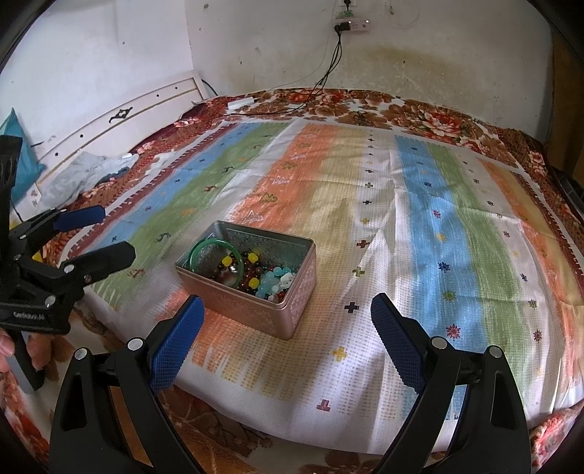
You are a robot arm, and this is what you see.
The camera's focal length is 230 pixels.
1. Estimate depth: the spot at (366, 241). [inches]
roughly 13 in
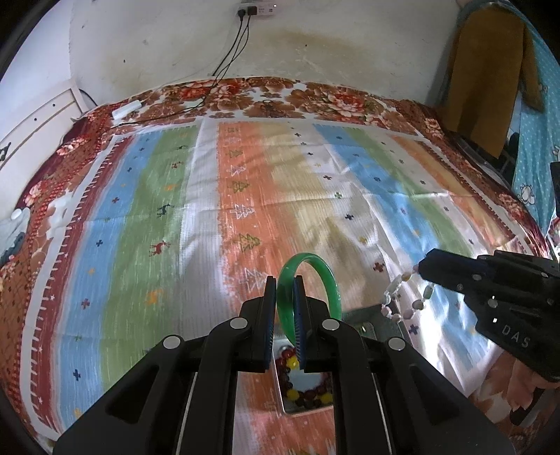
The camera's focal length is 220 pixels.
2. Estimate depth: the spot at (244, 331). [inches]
roughly 3 in
